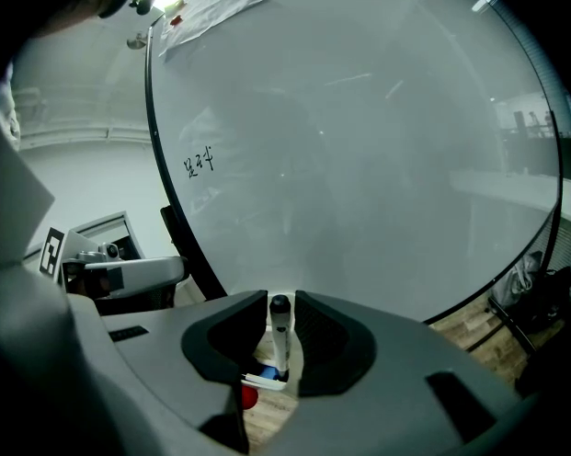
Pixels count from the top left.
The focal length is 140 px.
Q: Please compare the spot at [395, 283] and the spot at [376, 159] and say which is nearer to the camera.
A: the spot at [376, 159]
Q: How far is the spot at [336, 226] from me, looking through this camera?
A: approx. 0.132 meters
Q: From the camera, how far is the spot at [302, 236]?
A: approx. 0.142 meters
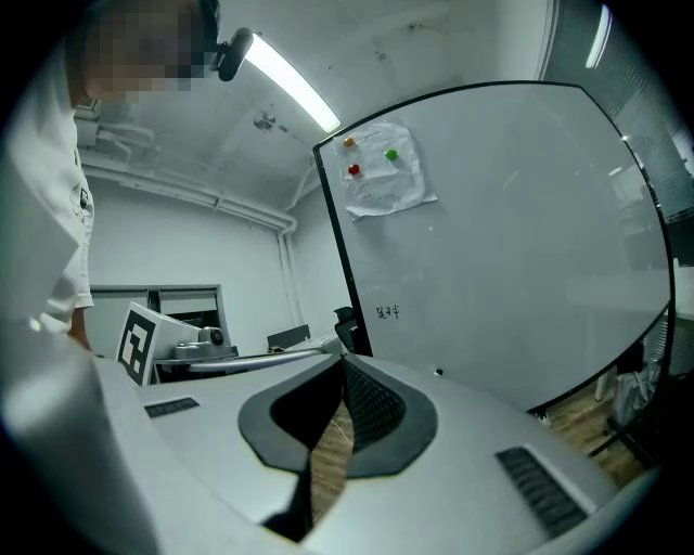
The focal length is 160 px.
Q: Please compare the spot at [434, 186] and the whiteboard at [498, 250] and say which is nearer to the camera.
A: the whiteboard at [498, 250]
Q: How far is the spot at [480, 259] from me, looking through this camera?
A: approx. 0.274 meters
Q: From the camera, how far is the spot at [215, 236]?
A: approx. 1.898 meters
